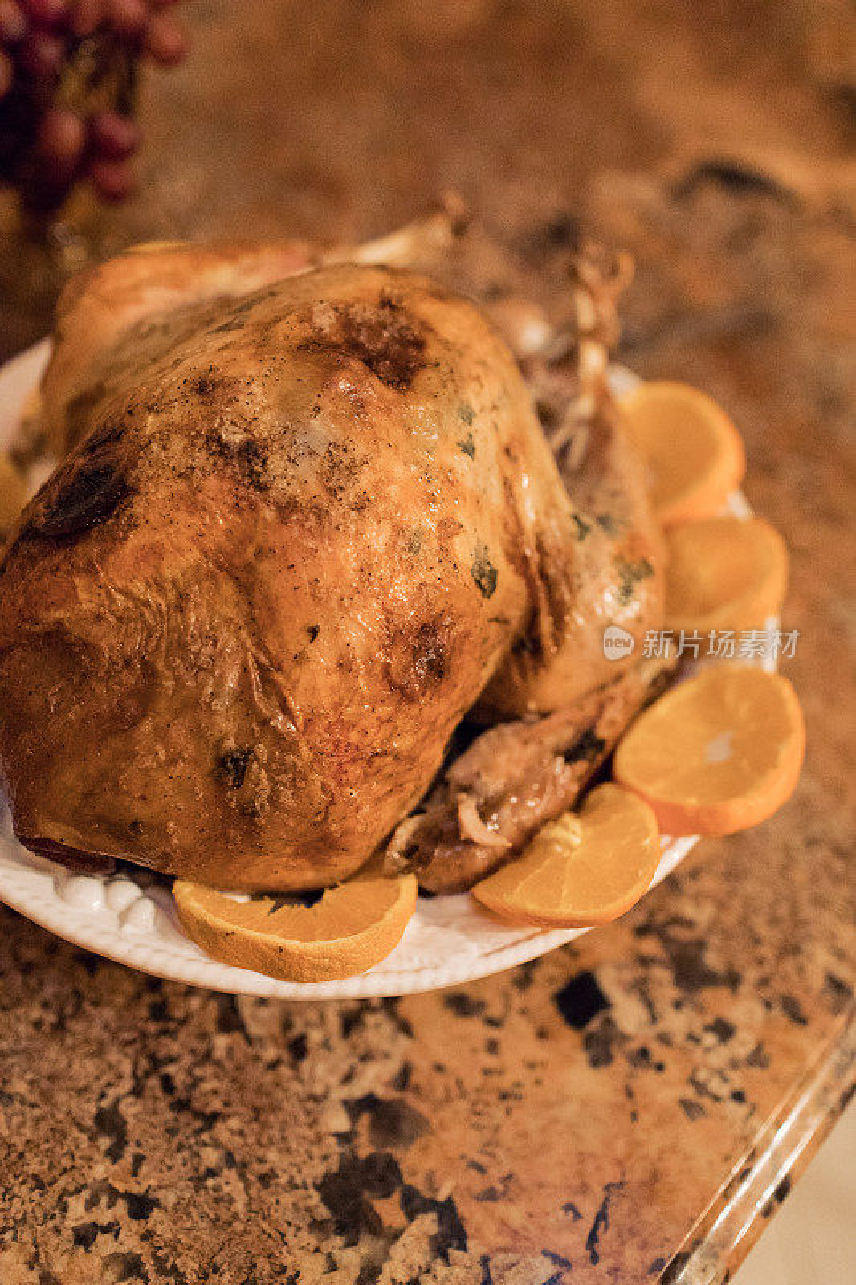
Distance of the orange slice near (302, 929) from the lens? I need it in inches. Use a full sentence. The orange slice near (302, 929) has a depth from the camera of 20.1 in.
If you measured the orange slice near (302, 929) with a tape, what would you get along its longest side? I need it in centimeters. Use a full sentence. The span of the orange slice near (302, 929) along its longest direction is 7.2 cm.
